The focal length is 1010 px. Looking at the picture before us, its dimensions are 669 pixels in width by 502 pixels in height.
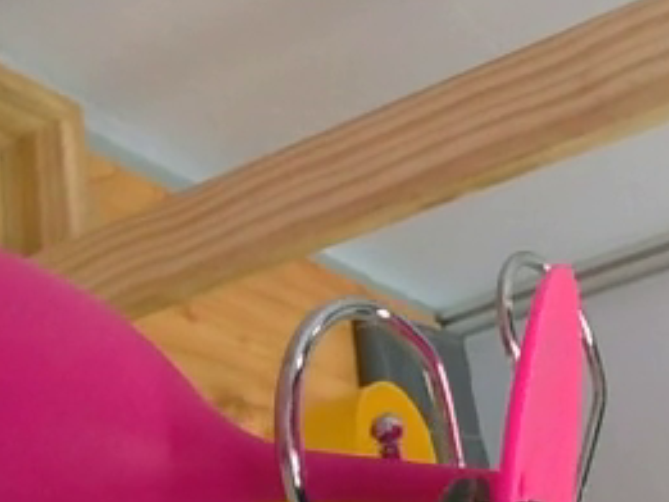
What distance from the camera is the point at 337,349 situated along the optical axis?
844 millimetres

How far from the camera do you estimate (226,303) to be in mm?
735

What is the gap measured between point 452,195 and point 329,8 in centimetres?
23.6

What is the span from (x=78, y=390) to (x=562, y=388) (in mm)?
74

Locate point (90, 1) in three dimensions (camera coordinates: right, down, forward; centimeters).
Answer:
(-12.8, -13.3, 59.3)

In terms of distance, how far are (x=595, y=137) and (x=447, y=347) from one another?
1.931 ft

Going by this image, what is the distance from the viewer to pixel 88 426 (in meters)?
0.146

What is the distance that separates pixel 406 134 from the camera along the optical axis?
0.433m

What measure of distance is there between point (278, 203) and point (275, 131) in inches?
11.03

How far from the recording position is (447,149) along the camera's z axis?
420 mm

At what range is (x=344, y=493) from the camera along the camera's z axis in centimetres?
14.9

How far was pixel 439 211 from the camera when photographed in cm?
87.0

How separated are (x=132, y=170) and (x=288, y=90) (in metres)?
0.117

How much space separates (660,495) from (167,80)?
0.590m

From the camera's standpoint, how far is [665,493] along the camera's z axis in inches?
36.06

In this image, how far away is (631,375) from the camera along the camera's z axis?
38.22 inches

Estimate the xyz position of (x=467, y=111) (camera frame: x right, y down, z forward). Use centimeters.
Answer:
(5.5, -5.7, 41.9)

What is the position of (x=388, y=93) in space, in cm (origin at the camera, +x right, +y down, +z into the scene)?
(3.9, -10.6, 70.5)
